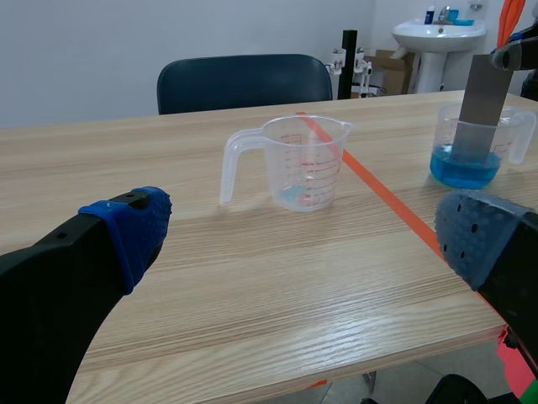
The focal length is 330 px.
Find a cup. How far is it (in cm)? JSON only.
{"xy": [298, 162], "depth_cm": 32.4}
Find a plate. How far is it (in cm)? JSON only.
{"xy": [482, 105], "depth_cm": 36.8}
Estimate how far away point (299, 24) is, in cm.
191.8
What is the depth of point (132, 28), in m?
1.538
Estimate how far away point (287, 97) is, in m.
0.840
